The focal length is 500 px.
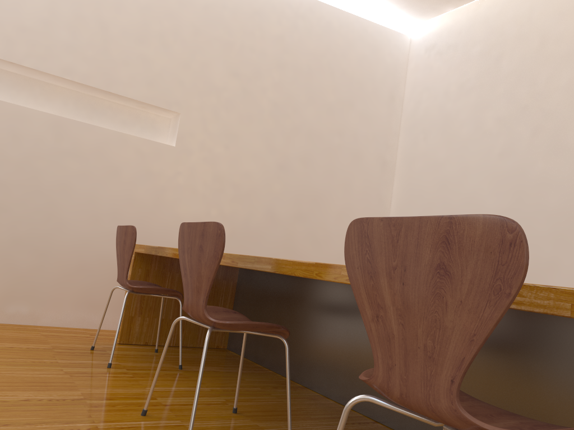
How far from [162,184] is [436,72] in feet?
9.14

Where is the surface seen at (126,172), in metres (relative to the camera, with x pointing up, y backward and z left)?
(0.30, -3.54, 1.14)

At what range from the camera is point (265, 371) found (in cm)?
282

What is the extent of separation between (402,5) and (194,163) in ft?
8.47

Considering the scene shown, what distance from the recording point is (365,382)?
0.93m

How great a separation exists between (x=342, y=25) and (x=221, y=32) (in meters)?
1.27

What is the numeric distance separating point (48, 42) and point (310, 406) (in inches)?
111

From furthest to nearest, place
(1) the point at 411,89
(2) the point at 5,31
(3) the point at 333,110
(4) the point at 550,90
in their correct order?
(1) the point at 411,89
(3) the point at 333,110
(4) the point at 550,90
(2) the point at 5,31

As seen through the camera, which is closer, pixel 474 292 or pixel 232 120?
pixel 474 292

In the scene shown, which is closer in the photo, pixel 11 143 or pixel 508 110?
pixel 11 143

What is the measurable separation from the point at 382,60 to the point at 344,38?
19.0 inches

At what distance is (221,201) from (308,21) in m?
1.82

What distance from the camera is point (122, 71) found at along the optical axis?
3.54 metres

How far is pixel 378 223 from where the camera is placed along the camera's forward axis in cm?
90

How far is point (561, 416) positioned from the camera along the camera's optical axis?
148cm

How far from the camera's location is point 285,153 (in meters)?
4.25

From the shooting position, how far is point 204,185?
12.7ft

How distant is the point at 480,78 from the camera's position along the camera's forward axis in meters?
4.25

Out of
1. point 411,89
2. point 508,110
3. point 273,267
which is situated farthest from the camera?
point 411,89

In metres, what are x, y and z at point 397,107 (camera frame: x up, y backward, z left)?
(1.07, -4.96, -1.10)

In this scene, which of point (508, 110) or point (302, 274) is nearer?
point (302, 274)

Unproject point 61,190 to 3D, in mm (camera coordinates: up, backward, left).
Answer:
(166, -3314, 1504)

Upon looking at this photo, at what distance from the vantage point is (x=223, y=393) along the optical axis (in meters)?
2.21
